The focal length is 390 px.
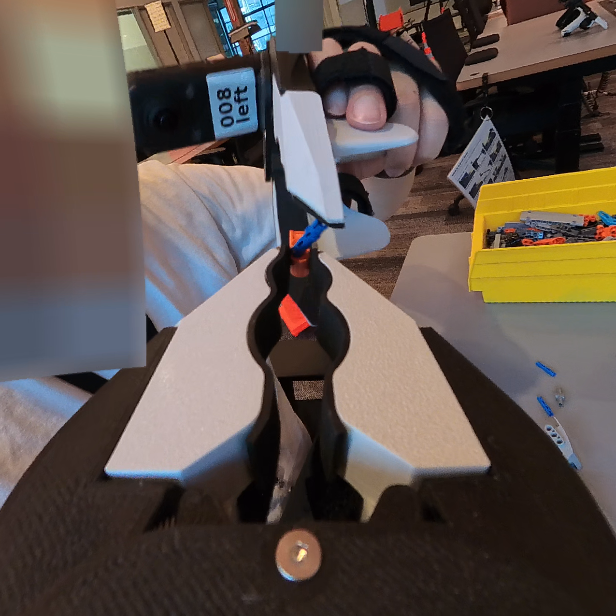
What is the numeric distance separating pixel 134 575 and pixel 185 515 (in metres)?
0.010

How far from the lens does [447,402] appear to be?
7.7cm

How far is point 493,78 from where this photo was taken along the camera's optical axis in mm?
1385

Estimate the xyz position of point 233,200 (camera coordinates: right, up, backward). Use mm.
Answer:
(-90, 134, -464)

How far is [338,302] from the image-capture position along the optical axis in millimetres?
104

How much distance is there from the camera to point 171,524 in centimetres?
6.3

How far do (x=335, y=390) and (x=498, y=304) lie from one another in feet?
1.857

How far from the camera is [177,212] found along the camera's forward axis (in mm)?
428

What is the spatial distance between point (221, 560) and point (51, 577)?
23mm

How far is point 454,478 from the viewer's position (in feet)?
0.214

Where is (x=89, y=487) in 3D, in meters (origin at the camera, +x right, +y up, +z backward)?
(-0.035, -0.028, -0.064)

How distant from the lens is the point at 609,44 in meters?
1.214

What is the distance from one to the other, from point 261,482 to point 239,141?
2.337 m

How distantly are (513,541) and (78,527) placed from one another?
0.205 feet

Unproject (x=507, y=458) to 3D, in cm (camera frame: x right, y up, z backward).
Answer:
(3.4, -2.5, -6.8)

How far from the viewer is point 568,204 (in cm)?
62.4

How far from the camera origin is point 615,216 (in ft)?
1.980
